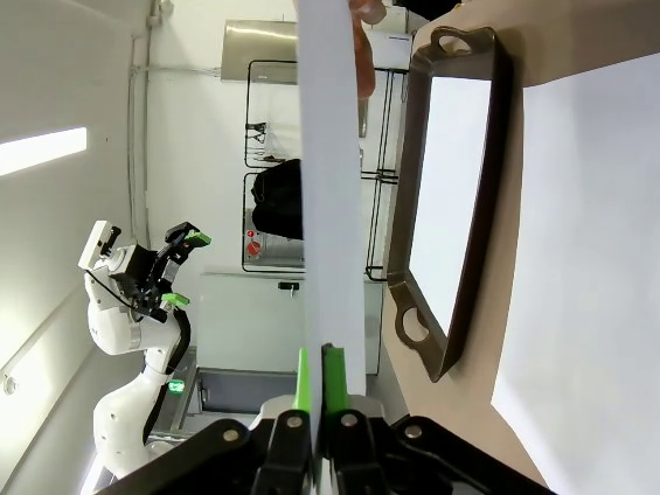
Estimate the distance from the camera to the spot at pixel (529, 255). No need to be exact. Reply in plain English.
I'd estimate 0.3 m.
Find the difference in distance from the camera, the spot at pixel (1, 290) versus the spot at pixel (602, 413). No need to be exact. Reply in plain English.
Roughly 1.7 m.
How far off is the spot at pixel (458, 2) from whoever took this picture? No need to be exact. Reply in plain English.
I'd say 2.2 m.
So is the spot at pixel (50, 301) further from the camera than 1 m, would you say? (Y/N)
Y.
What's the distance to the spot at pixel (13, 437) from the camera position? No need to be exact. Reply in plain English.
The depth is 1.8 m.
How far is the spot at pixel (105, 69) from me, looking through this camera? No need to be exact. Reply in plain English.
Roughly 3.0 m.
